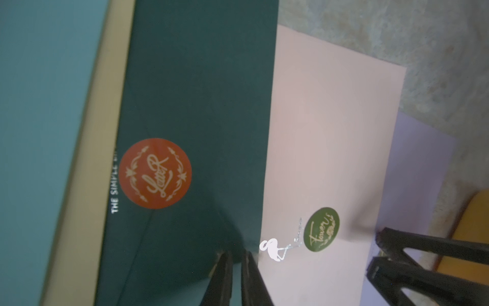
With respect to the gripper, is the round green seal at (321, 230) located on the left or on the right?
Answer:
Right
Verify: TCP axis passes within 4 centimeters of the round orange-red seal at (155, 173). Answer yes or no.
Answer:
No
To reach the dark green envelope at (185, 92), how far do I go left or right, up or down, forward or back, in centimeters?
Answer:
Left 2.4 centimeters; up 7.8 centimeters; forward 1.7 centimeters
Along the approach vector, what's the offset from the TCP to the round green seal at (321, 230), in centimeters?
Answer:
2.1 centimeters
